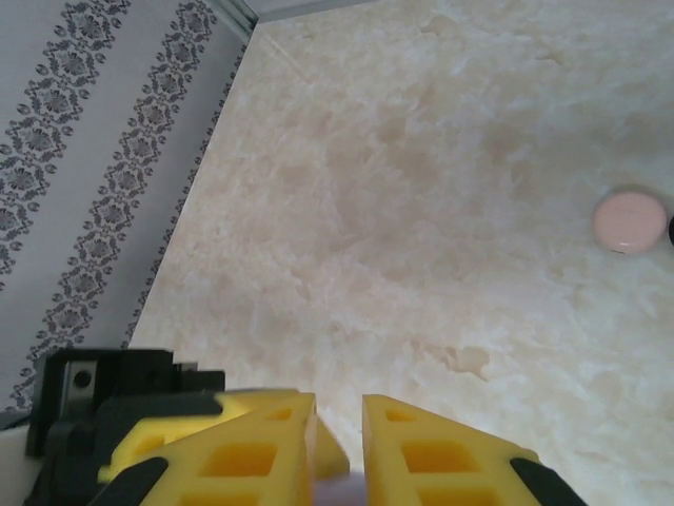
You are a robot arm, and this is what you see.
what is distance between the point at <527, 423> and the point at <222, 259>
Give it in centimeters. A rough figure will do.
~43 centimeters.

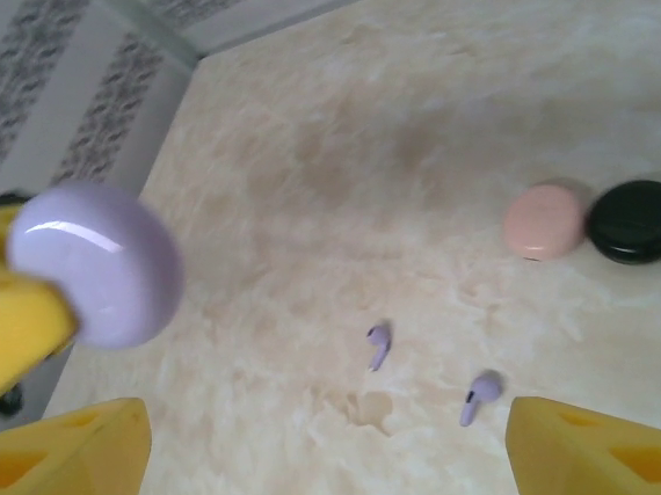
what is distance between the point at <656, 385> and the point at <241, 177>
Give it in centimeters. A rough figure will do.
~44 centimeters.

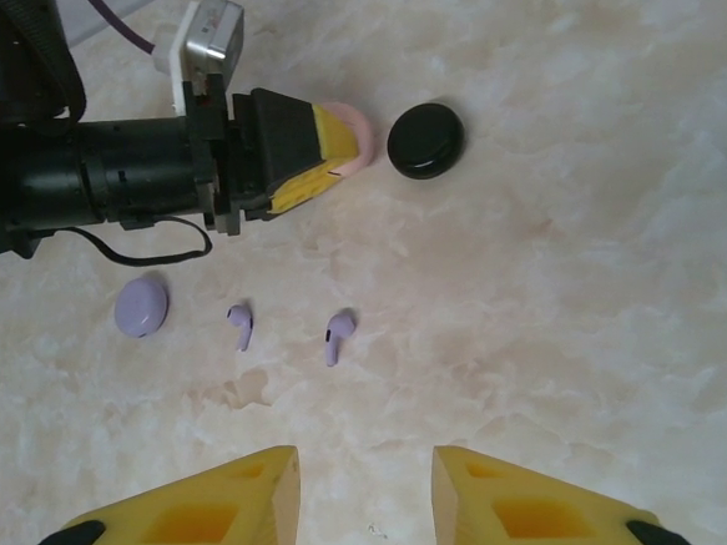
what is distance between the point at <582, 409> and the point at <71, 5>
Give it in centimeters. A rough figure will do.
~70 centimeters.

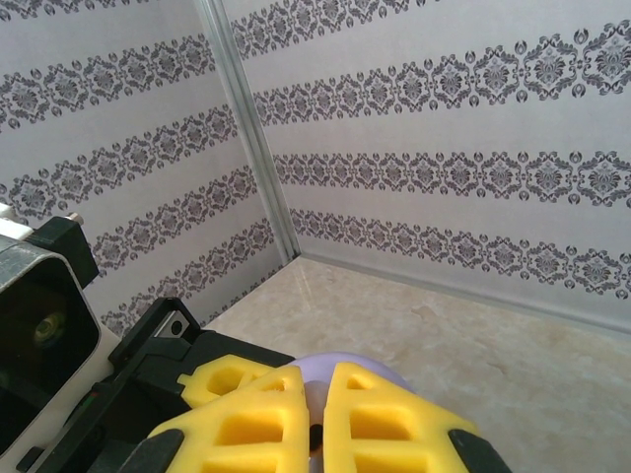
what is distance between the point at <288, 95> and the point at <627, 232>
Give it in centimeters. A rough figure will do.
~58 centimeters.

